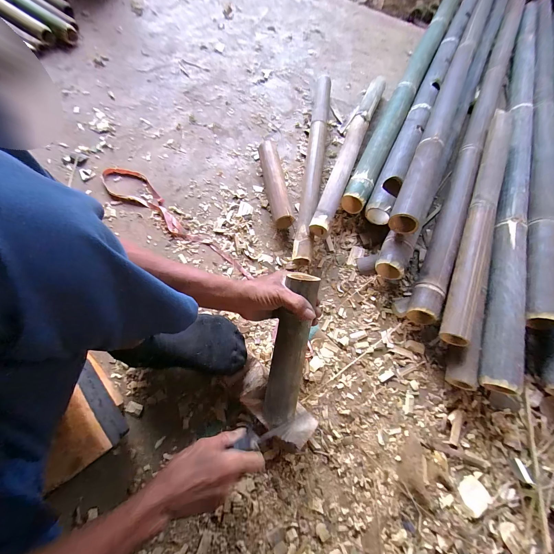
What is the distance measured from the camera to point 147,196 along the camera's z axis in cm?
66.1

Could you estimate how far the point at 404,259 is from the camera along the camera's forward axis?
53.5cm

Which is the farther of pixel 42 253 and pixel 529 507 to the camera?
pixel 529 507

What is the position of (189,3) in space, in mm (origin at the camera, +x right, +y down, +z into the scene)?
(-313, -980, 921)

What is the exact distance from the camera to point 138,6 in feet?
2.990

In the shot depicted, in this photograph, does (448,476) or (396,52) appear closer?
(448,476)

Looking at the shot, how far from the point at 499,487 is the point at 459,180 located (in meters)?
0.673

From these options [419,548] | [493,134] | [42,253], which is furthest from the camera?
[493,134]

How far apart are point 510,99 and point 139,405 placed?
4.521 feet

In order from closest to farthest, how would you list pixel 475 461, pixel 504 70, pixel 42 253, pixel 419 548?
pixel 42 253, pixel 419 548, pixel 475 461, pixel 504 70

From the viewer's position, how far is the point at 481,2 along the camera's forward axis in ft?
3.241

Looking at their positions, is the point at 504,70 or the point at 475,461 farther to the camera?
the point at 504,70

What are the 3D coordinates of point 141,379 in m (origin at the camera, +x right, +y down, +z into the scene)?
(-0.274, 0.207, 0.519)

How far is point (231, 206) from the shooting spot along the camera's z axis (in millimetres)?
663

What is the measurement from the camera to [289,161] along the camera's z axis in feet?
2.379

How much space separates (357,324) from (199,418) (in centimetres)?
37.8

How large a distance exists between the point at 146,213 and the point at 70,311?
0.536 metres

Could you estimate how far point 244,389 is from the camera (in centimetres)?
47.3

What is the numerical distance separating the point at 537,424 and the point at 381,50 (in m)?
1.266

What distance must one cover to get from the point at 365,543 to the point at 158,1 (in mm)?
1624

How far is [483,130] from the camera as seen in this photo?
27.47 inches

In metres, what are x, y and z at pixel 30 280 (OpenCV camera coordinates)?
(-0.132, 0.002, 0.137)

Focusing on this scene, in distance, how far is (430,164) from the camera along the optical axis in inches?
22.42
